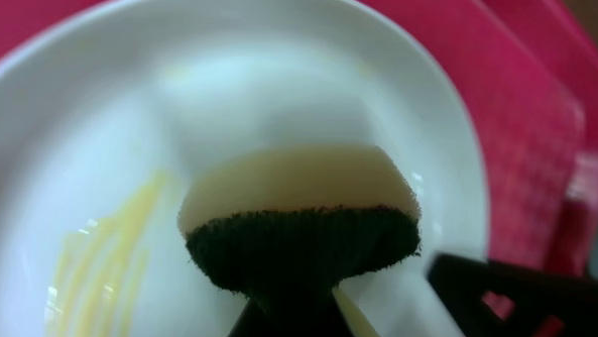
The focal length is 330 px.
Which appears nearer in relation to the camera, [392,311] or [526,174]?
[392,311]

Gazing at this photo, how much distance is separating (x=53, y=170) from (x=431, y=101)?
134 millimetres

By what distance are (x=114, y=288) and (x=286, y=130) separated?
0.07 m

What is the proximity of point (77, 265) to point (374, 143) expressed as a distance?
10.8cm

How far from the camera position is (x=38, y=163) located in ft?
0.27

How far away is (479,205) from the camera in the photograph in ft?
0.51

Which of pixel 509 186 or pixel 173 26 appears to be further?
pixel 509 186

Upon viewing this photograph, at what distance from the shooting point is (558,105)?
195 millimetres

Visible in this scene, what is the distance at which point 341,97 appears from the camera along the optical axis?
12.2cm

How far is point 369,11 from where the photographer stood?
119 mm

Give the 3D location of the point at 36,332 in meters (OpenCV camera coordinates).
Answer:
(-0.070, 0.044, 0.085)

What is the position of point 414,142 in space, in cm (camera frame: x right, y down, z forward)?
(4.9, -1.1, 13.9)

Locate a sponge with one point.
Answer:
(300, 209)

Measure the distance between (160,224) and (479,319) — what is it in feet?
0.42

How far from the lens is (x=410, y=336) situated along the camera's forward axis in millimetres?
156

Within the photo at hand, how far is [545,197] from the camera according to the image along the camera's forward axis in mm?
206

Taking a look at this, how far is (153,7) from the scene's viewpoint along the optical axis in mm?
87

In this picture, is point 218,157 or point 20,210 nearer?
point 20,210
